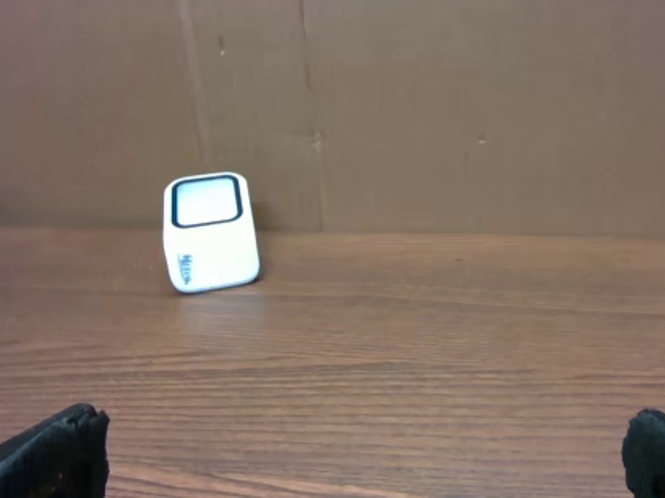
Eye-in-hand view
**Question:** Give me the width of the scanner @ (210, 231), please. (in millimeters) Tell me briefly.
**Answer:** Measured across, the scanner @ (210, 231) comes to 88 mm.

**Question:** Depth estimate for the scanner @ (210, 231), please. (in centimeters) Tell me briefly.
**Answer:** Seen from the camera, the scanner @ (210, 231) lies at a depth of 52 cm.

